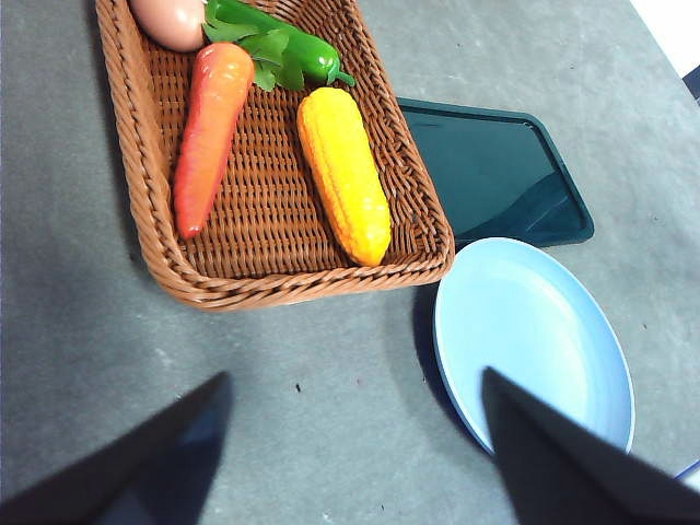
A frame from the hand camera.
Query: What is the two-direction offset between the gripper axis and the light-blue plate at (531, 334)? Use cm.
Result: right 14.7 centimeters, down 13.6 centimeters
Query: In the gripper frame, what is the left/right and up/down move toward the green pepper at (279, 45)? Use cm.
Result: left 5.9 centimeters, up 9.3 centimeters
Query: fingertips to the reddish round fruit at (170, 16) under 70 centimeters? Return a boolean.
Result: true
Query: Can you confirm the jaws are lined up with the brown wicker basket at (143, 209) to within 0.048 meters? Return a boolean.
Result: false
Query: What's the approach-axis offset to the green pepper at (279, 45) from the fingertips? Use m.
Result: approximately 0.297 meters
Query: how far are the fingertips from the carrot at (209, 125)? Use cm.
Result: approximately 24.0 centimeters
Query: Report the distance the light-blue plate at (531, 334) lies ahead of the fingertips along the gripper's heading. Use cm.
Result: approximately 27.4 centimeters
